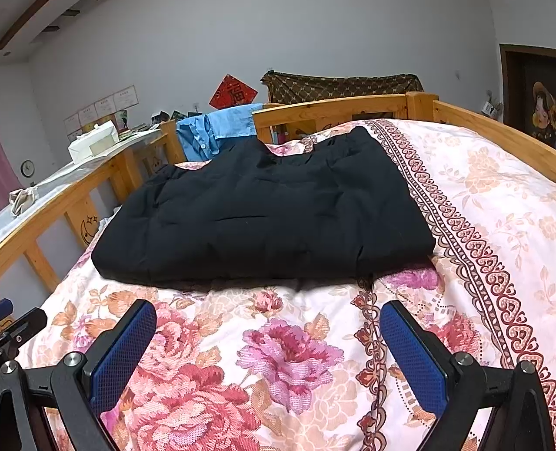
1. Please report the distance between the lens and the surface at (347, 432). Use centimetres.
Approx. 17.7 cm.
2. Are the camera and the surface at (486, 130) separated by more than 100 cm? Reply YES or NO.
NO.
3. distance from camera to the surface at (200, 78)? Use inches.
Approx. 84.9 in.
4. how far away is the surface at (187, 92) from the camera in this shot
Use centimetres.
Approx. 222.7 cm.
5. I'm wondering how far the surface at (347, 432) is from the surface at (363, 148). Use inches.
Approx. 16.8 in.
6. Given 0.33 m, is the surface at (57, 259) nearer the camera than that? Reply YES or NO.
NO.
